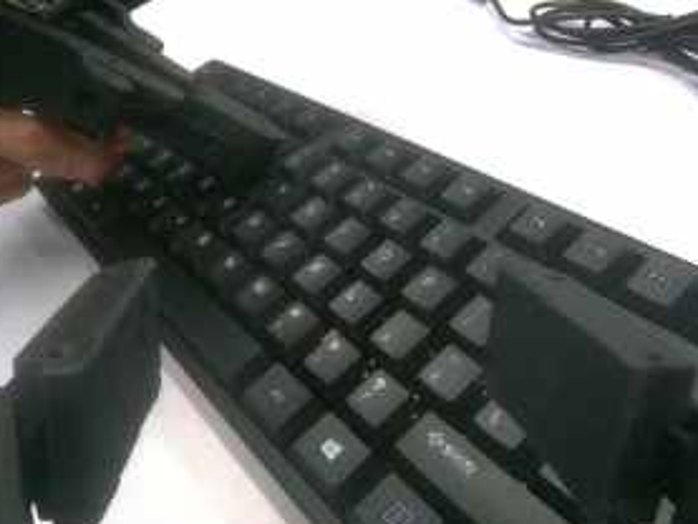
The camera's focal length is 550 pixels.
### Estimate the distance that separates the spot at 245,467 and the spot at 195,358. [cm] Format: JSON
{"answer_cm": 3.9}

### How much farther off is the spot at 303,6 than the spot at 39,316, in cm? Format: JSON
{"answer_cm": 16.2}

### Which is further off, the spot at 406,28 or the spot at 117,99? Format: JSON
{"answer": "spot at 406,28"}

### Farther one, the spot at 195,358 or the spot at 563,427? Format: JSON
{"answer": "spot at 195,358"}

